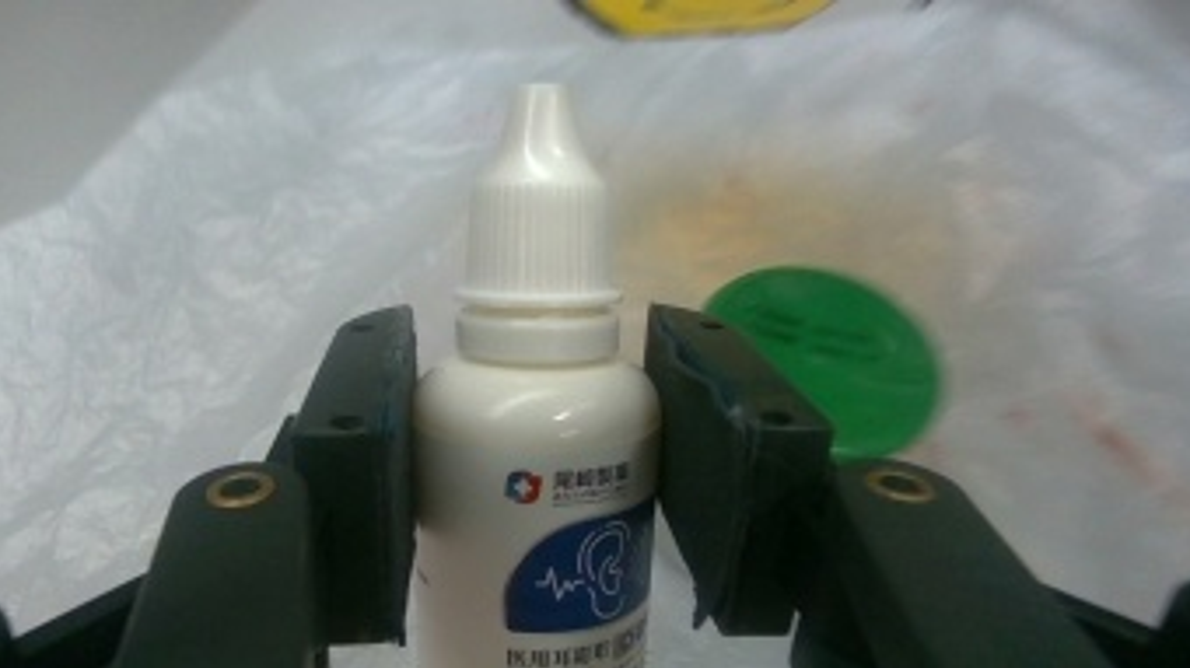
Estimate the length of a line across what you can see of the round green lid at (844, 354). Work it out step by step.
Actual size ≈ 3.6 cm
Opposite edges: (770, 270), (915, 435)
Size in the image = √((915 − 770)² + (435 − 270)²) = 220 px
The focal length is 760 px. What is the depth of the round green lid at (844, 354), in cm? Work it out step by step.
Distance from the camera = focal length × actual size / size in the image = 760 × 3.6 / 220 = 12.4 cm
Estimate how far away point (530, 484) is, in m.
0.080
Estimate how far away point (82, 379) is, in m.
0.177
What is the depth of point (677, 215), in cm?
20.8
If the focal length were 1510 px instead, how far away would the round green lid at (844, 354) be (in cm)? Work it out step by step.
Distance from the camera = focal length × actual size / size in the image = 1510 × 3.6 / 220 = 24.7 cm
